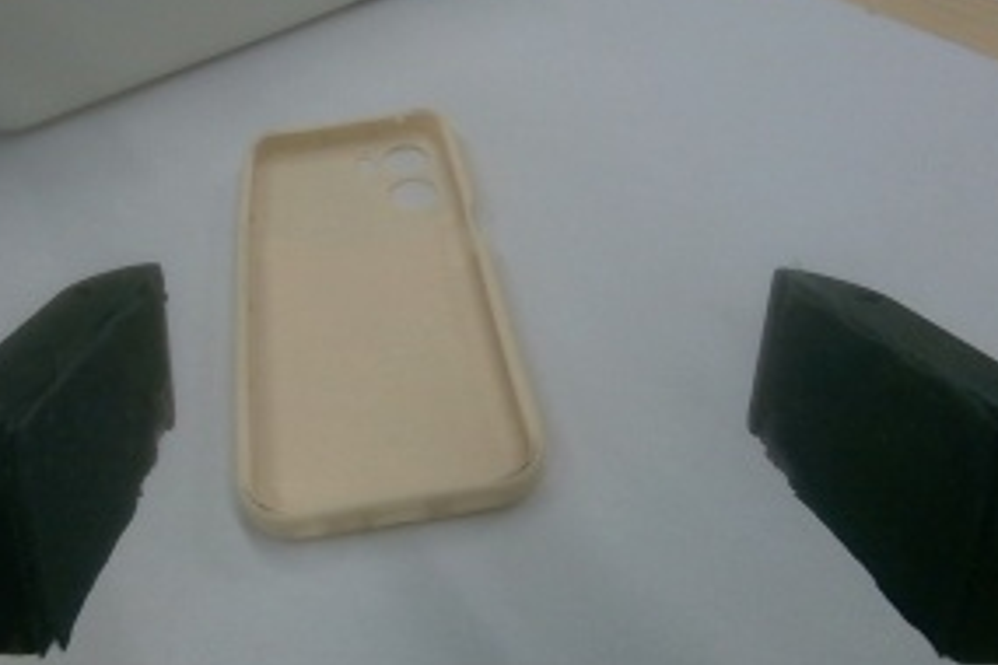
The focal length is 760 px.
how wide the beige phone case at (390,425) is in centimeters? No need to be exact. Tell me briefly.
8 centimeters, roughly.
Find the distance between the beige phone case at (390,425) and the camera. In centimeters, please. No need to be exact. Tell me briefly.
Close to 22 centimeters.
